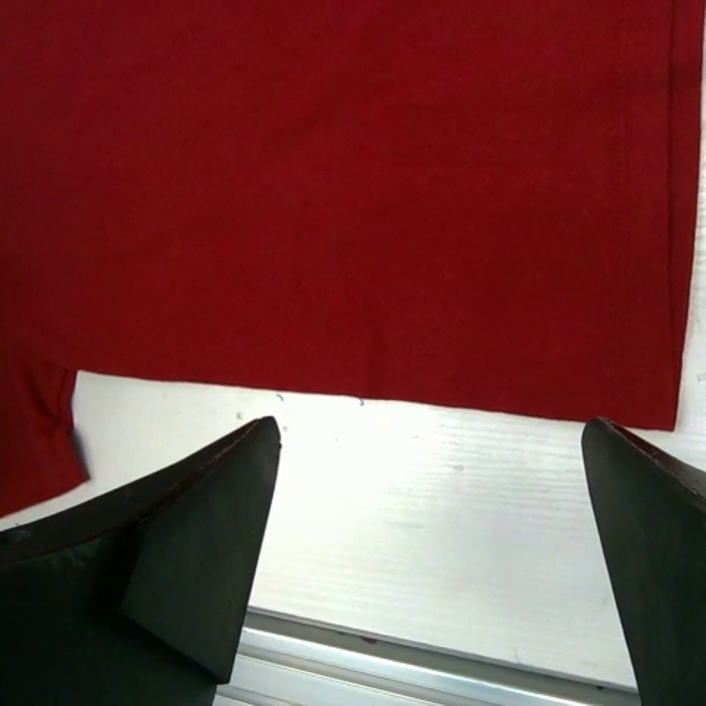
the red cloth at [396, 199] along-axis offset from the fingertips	6.8 in
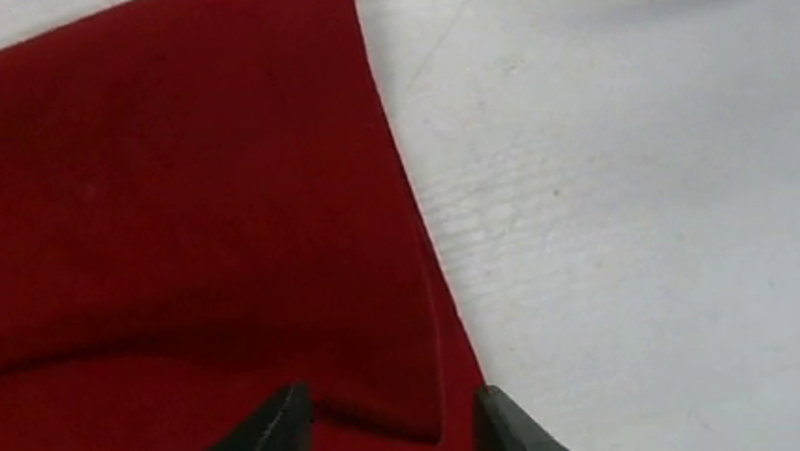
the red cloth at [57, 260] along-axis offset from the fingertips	2.4 in
